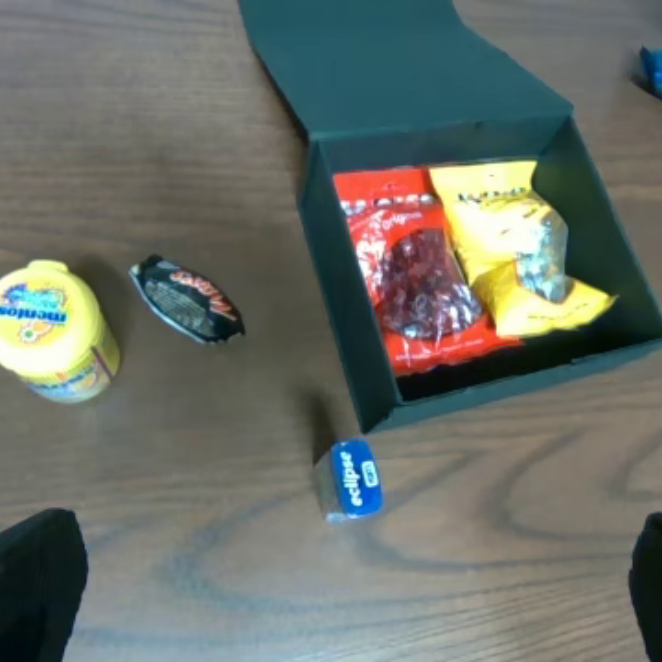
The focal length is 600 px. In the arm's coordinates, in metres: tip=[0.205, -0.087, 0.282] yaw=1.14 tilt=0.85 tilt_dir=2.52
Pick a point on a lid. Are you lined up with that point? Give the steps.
Lid: at (41, 320)
Where the gripper would land if it went straight down: (249, 557)
Offset right in the image ≈ -0.113 m
Offset up in the image ≈ 0.108 m
Image right, in the arm's axes = (cos(yaw), sin(yaw)) = (cos(1.14), sin(1.14)) = (0.418, 0.909)
Image up, in the arm's axes = (-sin(yaw), cos(yaw)) = (-0.909, 0.418)
Move = offset right × image right + offset up × image up = -0.113 × (0.418, 0.909) + 0.108 × (-0.909, 0.418) = (-0.145, -0.058) m
Goal = tip + move = (0.205, -0.087) + (-0.145, -0.058) = (0.060, -0.145) m
Distance to move = √((-0.145)² + (-0.058)²) = 0.156 m
Lined up (within 0.02 m)? 0.156 ≥ 0.02, so no
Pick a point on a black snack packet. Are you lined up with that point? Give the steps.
Black snack packet: at (184, 296)
Where the gripper would land if it went straight down: (249, 557)
Offset right in the image ≈ -0.053 m
Offset up in the image ≈ 0.159 m
Image right, in the arm's axes = (cos(yaw), sin(yaw)) = (cos(1.14), sin(1.14)) = (0.418, 0.909)
Image up, in the arm's axes = (-sin(yaw), cos(yaw)) = (-0.909, 0.418)
Move = offset right × image right + offset up × image up = -0.053 × (0.418, 0.909) + 0.159 × (-0.909, 0.418) = (-0.167, 0.018) m
Goal = tip + move = (0.205, -0.087) + (-0.167, 0.018) = (0.038, -0.069) m
Distance to move = √((-0.167)² + 0.018²) = 0.168 m
Lined up (within 0.02 m)? 0.168 ≥ 0.02, so no
